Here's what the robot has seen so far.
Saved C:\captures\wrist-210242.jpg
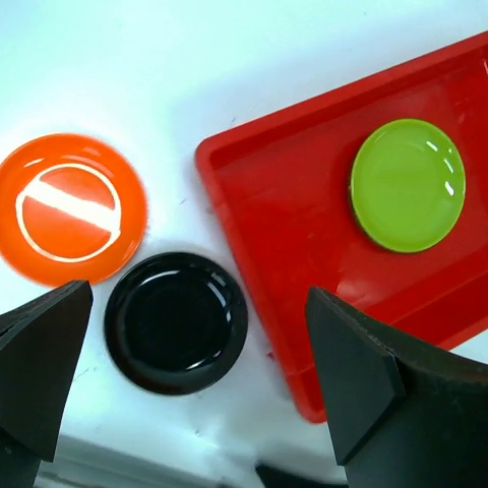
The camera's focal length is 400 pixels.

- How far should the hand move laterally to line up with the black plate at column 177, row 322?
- 3.1 centimetres to the left
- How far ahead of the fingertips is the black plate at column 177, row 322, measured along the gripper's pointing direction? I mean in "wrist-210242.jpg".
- 12.4 centimetres
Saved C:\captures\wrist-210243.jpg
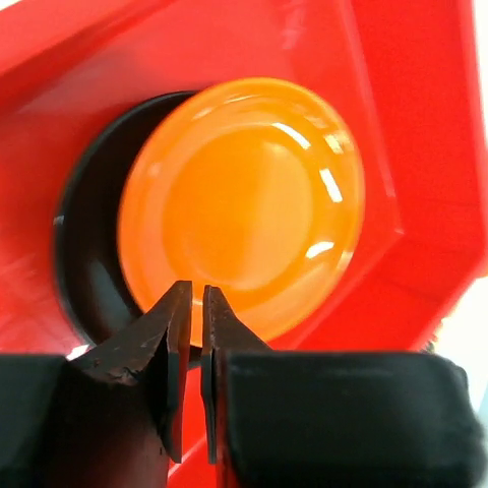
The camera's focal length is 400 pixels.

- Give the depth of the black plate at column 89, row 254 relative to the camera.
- 18.9 centimetres
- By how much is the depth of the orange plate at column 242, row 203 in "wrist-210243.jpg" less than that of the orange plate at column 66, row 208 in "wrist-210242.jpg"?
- 17.3 centimetres
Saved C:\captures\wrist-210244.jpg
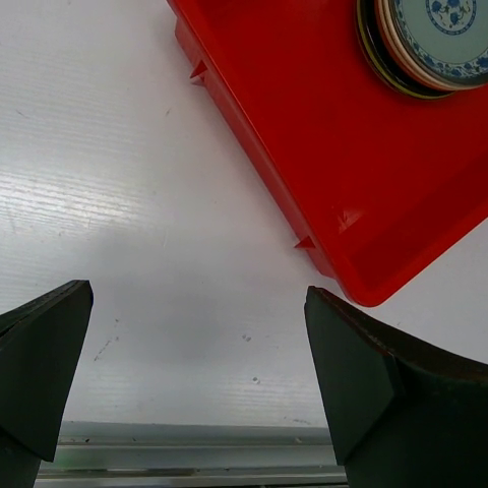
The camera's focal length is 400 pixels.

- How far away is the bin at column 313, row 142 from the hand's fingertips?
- 26.8 centimetres
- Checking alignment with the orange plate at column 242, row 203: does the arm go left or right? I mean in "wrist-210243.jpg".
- right
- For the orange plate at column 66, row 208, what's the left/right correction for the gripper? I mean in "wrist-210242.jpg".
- 14.1 centimetres to the left
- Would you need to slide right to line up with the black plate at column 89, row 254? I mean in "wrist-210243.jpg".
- nope
